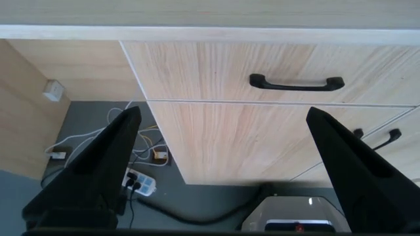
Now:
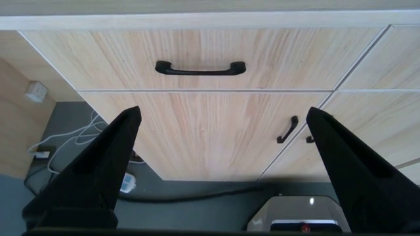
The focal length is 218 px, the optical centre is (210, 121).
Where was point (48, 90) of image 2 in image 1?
[65, 89]
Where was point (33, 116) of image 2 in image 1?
[50, 115]
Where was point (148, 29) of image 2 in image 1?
[262, 43]
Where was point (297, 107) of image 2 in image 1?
[370, 121]
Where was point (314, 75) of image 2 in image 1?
[405, 91]
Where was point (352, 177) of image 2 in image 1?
on the gripper
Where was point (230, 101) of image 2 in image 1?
[302, 113]
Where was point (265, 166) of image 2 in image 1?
[299, 172]
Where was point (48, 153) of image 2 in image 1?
[64, 153]
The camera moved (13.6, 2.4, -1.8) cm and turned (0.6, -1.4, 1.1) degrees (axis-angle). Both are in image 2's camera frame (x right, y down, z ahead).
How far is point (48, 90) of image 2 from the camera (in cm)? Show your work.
Match in image 1: (65, 89)
Lens distortion: small
Without the rotation = (65, 89) rotated by (-0.6, 1.4, -1.1) degrees = (72, 95)
Parallax in x = 72 - 48 = 24 px
Pixels from centre = 72 - 210 = -138 px
Depth = (focal length * move right - pixels from centre * move ahead) / parallax = (218 * 13.6 - (-138) * (-1.8)) / 24 = (2964.8 - 248.4) / 24 = 2716.4 / 24 = 113.2 cm
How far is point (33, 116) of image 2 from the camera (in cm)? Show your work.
Match in image 1: (50, 115)
Lens distortion: small
Without the rotation = (50, 115) rotated by (-0.6, 1.4, -1.1) degrees = (58, 120)
Parallax in x = 58 - 33 = 25 px
Pixels from centre = 58 - 210 = -152 px
Depth = (focal length * move right - pixels from centre * move ahead) / parallax = (218 * 13.6 - (-152) * (-1.8)) / 25 = (2964.8 - 273.6) / 25 = 2691.2 / 25 = 107.6 cm
